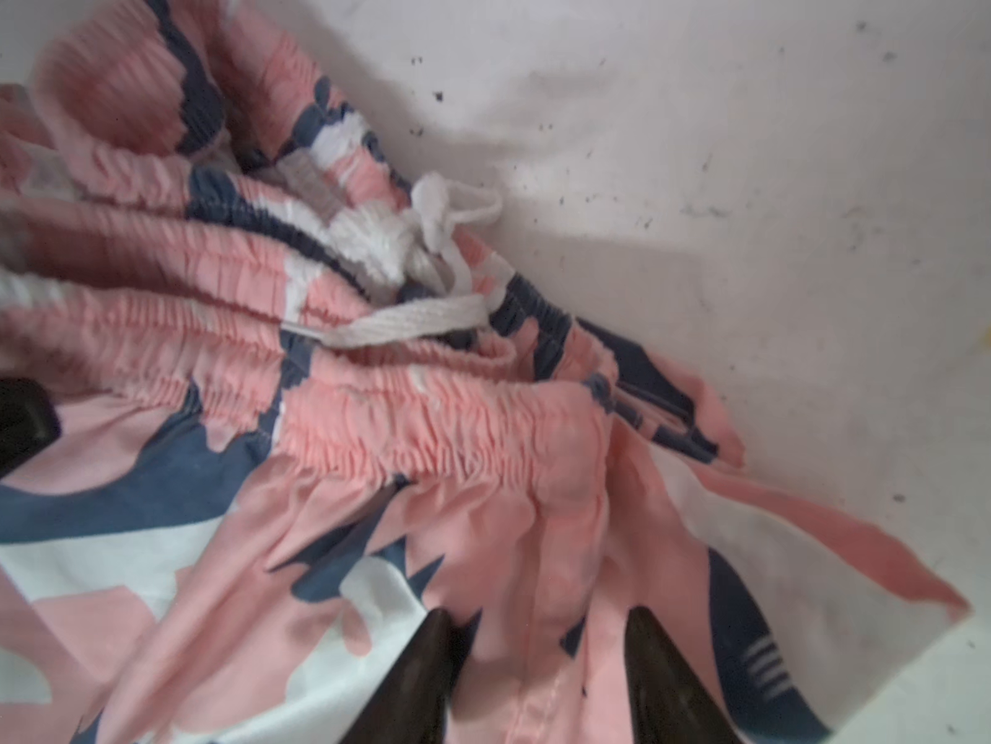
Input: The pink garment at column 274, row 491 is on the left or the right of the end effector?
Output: left
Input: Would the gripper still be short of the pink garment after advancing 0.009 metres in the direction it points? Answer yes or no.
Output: yes
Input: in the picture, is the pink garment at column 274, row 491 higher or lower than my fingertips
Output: higher
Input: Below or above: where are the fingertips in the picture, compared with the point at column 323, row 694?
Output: above
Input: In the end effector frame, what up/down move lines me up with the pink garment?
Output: 0.020 metres up
